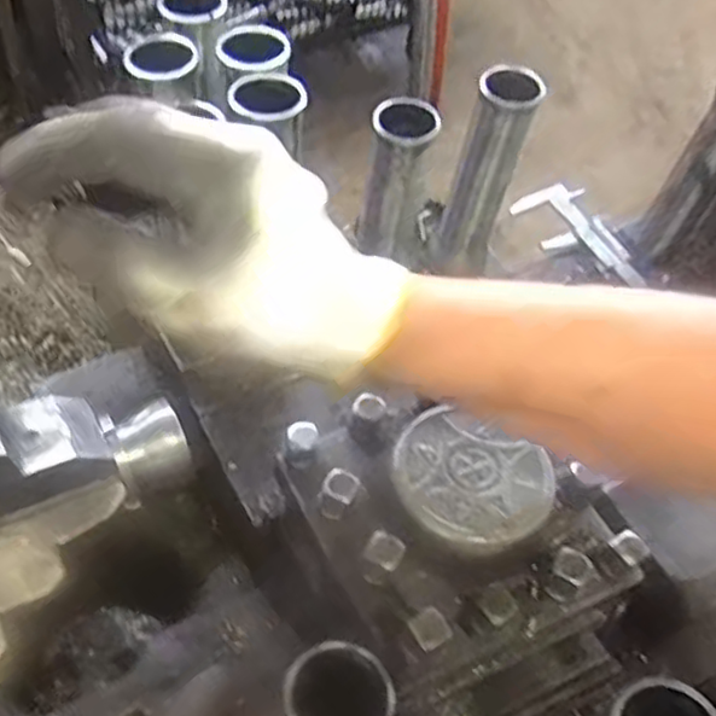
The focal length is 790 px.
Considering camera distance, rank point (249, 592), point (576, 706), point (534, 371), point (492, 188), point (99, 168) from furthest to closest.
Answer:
1. point (492, 188)
2. point (249, 592)
3. point (576, 706)
4. point (534, 371)
5. point (99, 168)

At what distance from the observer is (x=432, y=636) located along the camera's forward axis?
348mm

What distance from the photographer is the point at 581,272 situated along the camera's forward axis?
0.86 metres

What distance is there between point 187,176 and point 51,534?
0.842 feet

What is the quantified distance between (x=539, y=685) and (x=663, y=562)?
113 millimetres

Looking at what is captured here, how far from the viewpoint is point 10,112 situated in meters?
2.07

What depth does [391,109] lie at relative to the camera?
0.63 metres

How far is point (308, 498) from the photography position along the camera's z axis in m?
0.43

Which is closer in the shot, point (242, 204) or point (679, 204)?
point (242, 204)

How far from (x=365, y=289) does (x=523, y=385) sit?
0.08m

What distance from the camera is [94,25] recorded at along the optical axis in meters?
2.09

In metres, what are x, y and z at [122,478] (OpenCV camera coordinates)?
(-0.143, 0.073, 0.459)

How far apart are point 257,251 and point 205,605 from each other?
1.445ft

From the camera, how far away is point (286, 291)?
0.955 ft

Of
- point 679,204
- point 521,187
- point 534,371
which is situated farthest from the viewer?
point 521,187

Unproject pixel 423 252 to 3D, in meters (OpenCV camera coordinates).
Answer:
(0.060, -0.099, 0.790)

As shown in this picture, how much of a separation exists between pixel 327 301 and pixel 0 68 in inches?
81.77

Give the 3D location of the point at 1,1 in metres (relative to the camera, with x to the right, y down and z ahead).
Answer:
(-0.877, -0.867, 1.954)

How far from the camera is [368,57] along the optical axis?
243.1cm

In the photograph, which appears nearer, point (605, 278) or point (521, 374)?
point (521, 374)

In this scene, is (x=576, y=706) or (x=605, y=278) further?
(x=605, y=278)

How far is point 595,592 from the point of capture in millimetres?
426

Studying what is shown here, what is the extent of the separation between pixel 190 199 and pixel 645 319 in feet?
0.59
